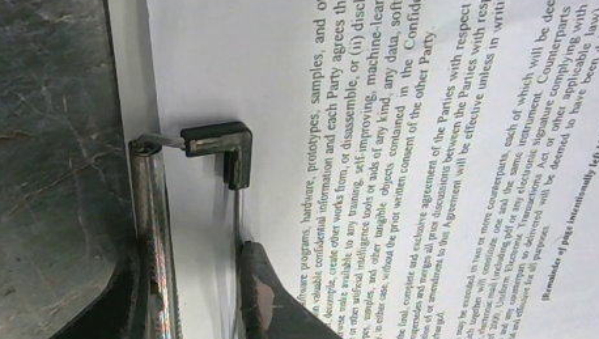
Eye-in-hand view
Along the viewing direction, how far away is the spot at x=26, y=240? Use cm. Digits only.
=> 12.7
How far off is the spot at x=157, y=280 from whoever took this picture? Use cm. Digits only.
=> 10.8
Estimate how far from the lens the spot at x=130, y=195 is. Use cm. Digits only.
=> 13.6
